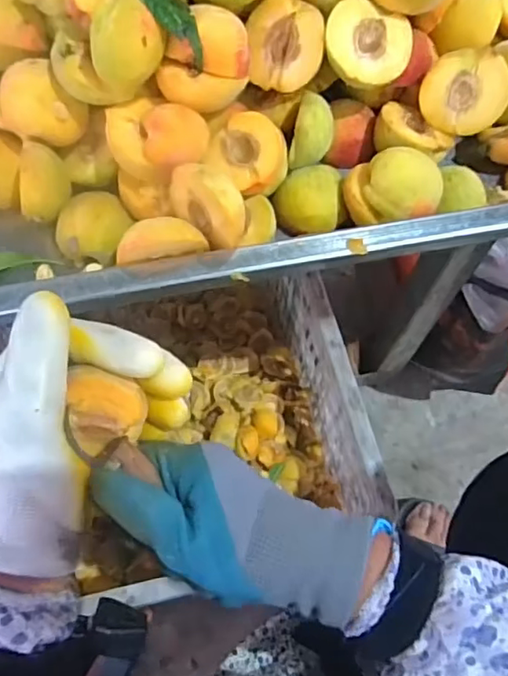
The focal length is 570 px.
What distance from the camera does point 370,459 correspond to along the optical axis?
526mm

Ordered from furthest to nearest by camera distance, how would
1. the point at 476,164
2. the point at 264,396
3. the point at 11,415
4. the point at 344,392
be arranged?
the point at 264,396
the point at 344,392
the point at 476,164
the point at 11,415

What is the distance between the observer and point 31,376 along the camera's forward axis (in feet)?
0.876

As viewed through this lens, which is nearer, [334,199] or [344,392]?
[334,199]

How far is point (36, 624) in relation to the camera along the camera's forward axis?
0.902ft

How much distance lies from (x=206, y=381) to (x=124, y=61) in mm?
391

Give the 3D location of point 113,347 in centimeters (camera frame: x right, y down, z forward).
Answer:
(-7.2, 0.5, 29.2)

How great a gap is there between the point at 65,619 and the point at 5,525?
0.070 meters

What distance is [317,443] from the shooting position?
0.675 meters

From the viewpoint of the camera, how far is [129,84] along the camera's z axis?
16.08 inches

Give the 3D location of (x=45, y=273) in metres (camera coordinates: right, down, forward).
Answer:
(-0.166, -0.051, 0.452)

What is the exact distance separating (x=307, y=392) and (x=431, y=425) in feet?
0.776

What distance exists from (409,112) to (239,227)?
0.196 metres

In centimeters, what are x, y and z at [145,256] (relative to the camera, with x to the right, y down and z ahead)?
(-7.6, -5.7, 39.9)

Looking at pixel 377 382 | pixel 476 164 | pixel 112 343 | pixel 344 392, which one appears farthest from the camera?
pixel 377 382

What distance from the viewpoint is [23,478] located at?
0.874 feet

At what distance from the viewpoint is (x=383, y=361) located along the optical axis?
785mm

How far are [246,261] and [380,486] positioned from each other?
9.60 inches

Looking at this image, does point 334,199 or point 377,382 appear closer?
point 334,199

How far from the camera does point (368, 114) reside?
0.495 m

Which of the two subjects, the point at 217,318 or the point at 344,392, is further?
the point at 217,318

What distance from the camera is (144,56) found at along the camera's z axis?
0.391 metres

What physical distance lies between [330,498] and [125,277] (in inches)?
15.68
